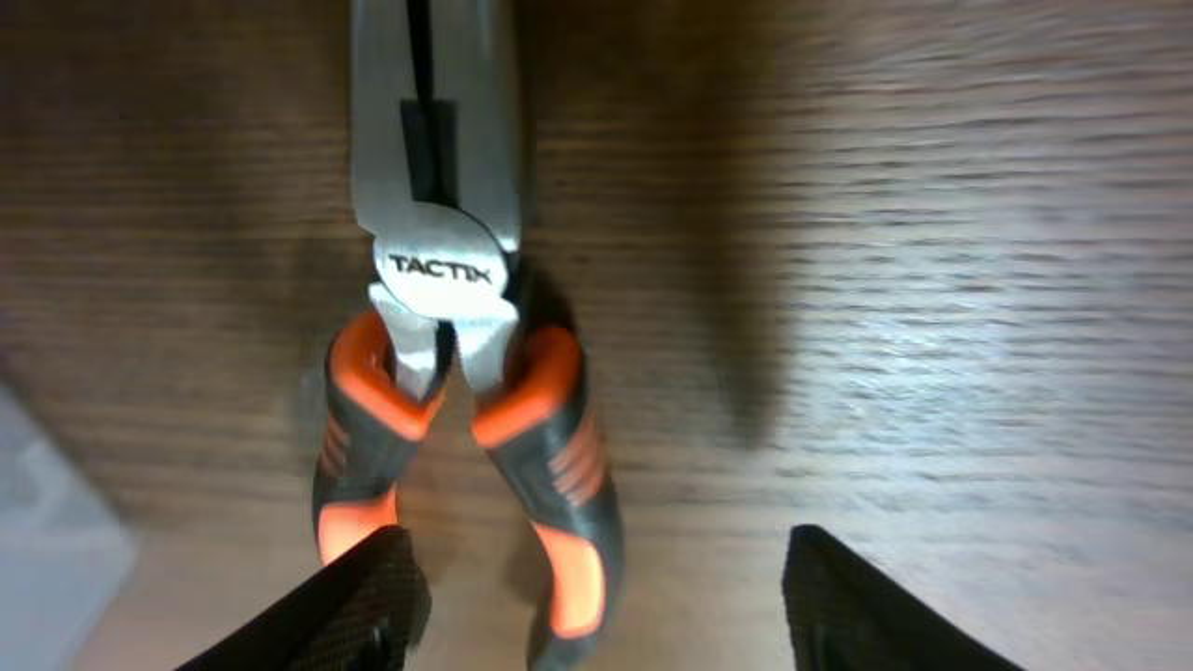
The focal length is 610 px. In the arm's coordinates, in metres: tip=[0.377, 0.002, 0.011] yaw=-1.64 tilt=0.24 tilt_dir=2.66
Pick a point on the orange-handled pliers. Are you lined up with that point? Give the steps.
Orange-handled pliers: pixel (440, 170)
Going straight down, the gripper lands at: (592, 532)
Offset right in the image ≈ -0.018 m
Offset up in the image ≈ 0.059 m
Image right, in the arm's axes = (cos(yaw), sin(yaw)) = (cos(-1.64), sin(-1.64)) = (-0.069, -0.998)
Image up, in the arm's axes = (-sin(yaw), cos(yaw)) = (0.998, -0.069)
Move = offset right × image right + offset up × image up = -0.018 × (-0.069, -0.998) + 0.059 × (0.998, -0.069) = (0.060, 0.014) m
Target = tip + move = (0.377, 0.002) + (0.060, 0.014) = (0.437, 0.016) m
Length of the move = √(0.060² + 0.014²) = 0.062 m
Lined up (within 0.02 m)? 0.062 ≥ 0.02, so no
